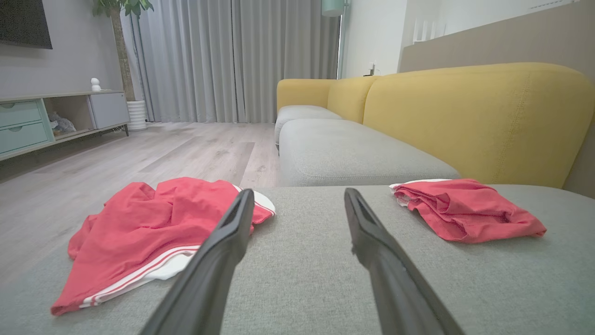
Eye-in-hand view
Estimate depth: the crumpled garment at column 154, row 232. ~26.2 centimeters
190 centimeters — is the surface at column 195, row 30 closer than that to the camera? No
how far apart the crumpled garment at column 154, row 232 and the surface at column 504, row 134 ~88.4 centimeters
depth of the surface at column 278, row 163 ~178.9 centimeters
Is the surface at column 504, row 134 more than 120 centimeters from where the picture was taken? No
Estimate how far the surface at column 384, row 283 lies from the surface at column 278, row 163 in the physical scene. ~173.8 centimeters
